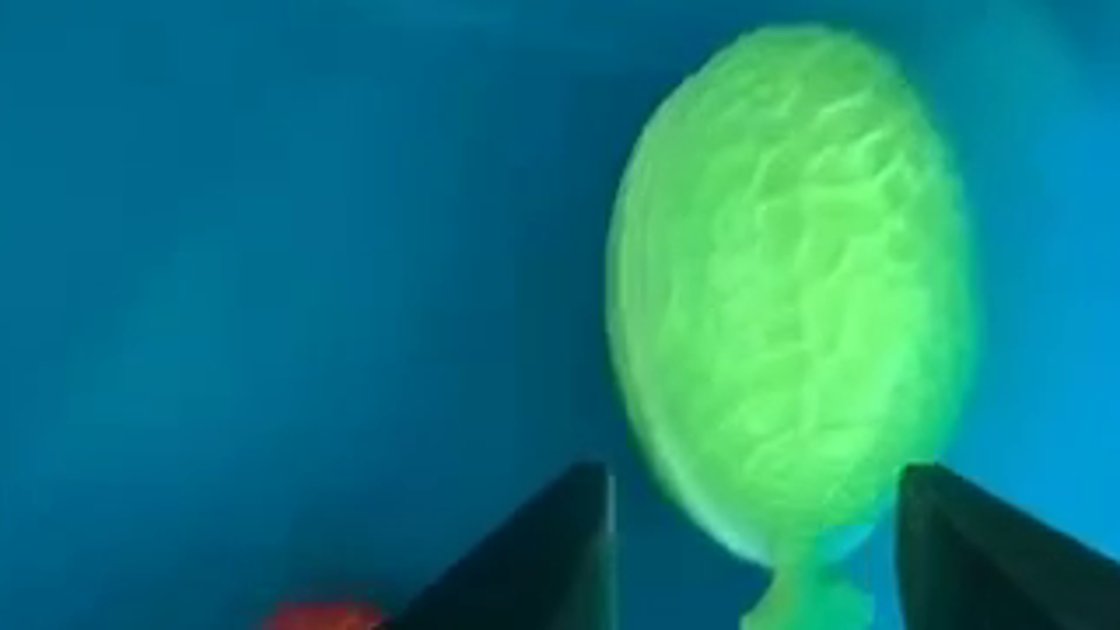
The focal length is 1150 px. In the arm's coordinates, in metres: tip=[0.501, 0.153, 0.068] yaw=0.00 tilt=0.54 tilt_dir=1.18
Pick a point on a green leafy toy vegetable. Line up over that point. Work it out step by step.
Green leafy toy vegetable: at (796, 323)
Spot straight below the gripper: (693, 504)
Error right in the picture: about 0.009 m
Error up in the picture: about 0.021 m
Picture right, in the arm's axes = (cos(yaw), sin(yaw)) = (cos(0.00), sin(0.00)) = (1.000, 0.000)
Picture up, in the arm's axes = (-sin(yaw), cos(yaw)) = (0.000, 1.000)
Move = error right * picture right + error up * picture up = 0.009 * (1.000, 0.000) + 0.021 * (0.000, 1.000) = (0.009, 0.021) m
Goal = tip + move = (0.501, 0.153) + (0.009, 0.021) = (0.510, 0.174) m
Length of the move = sqrt(0.009^2 + 0.021^2) = 0.023 m
Lined up before the move (within 0.02 m)? 0.023 >= 0.02, so no
